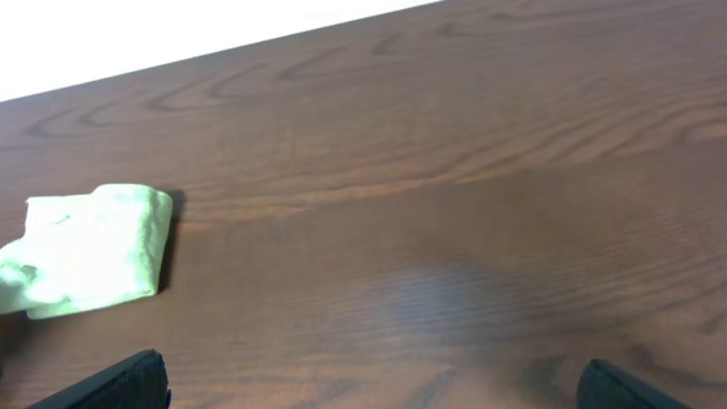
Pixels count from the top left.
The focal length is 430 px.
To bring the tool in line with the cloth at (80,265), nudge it left.
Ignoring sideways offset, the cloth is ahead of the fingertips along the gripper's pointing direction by 27.7 cm.
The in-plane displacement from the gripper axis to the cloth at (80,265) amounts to 27.6 cm left and 12.3 cm down.
